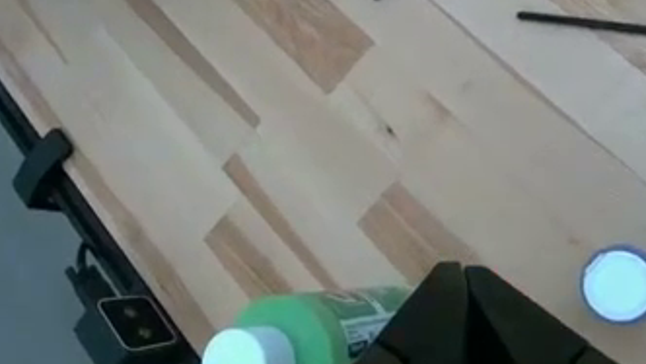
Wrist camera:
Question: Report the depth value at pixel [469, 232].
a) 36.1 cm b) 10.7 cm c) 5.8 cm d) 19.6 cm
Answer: a) 36.1 cm

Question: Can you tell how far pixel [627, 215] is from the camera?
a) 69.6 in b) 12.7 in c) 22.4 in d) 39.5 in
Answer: b) 12.7 in

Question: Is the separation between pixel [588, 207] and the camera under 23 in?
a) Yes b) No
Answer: a) Yes

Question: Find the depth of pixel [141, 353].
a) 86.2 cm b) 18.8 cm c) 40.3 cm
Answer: c) 40.3 cm

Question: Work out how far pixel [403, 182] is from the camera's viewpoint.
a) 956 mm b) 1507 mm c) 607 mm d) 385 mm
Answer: d) 385 mm

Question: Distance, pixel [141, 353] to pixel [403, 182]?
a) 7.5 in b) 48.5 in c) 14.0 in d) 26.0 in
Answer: a) 7.5 in

